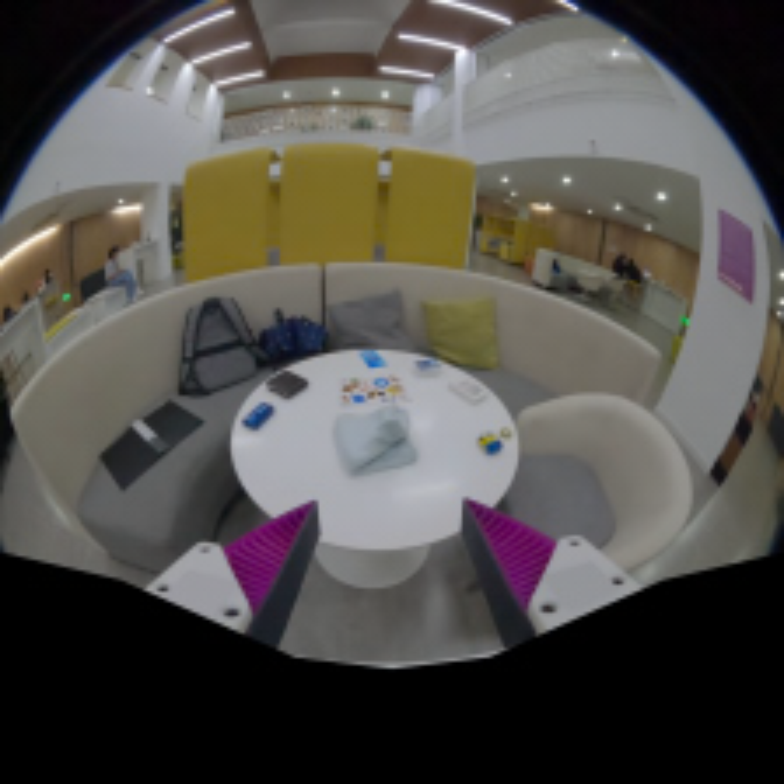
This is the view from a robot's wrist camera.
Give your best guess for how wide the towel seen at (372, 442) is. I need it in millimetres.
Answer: 179 mm
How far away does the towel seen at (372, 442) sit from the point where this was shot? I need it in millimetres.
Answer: 748 mm
